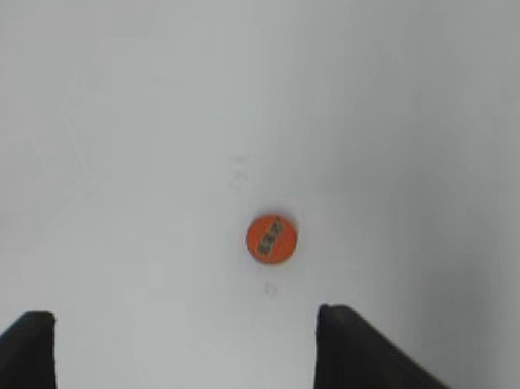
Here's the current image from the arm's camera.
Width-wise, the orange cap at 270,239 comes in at 1.1 inches.
